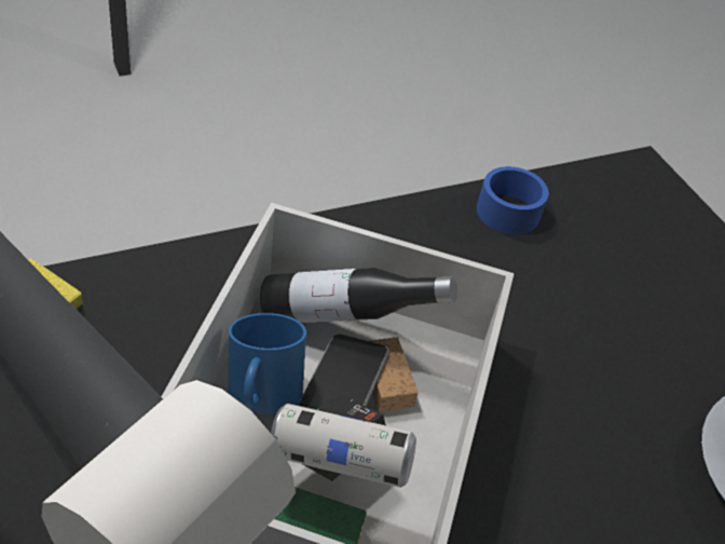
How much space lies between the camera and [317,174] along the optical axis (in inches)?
96.53

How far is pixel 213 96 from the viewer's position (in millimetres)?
2635

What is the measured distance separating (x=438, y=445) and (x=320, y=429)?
0.214m

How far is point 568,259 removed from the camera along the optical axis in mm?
1270

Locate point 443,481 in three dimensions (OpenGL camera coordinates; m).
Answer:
(0.089, -0.228, -0.996)

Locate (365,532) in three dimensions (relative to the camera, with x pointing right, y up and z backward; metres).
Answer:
(0.003, -0.269, -0.942)

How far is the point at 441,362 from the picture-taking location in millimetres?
1112

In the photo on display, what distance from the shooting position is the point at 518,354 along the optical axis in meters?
1.139

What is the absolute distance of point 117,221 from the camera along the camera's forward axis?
223.4 centimetres

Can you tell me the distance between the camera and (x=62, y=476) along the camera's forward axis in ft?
3.098

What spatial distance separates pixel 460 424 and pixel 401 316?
0.169 metres

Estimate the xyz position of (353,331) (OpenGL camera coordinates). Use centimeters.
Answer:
(-1.1, -7.4, -112.7)

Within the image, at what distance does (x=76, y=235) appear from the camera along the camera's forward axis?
2184 millimetres

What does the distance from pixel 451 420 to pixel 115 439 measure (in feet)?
2.427

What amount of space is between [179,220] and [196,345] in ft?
4.514

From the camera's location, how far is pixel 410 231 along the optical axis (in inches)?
50.00

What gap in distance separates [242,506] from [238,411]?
35 millimetres

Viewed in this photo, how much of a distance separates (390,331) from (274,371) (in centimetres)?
21.8
